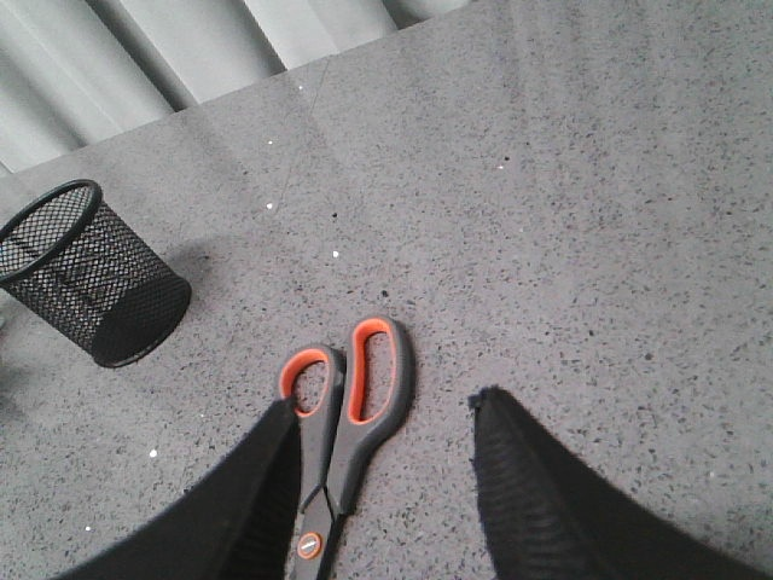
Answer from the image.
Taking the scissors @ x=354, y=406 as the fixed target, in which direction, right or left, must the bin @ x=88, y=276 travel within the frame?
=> right
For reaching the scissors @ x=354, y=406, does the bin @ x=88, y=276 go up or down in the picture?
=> down
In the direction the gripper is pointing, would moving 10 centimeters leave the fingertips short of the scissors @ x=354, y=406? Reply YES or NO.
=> YES
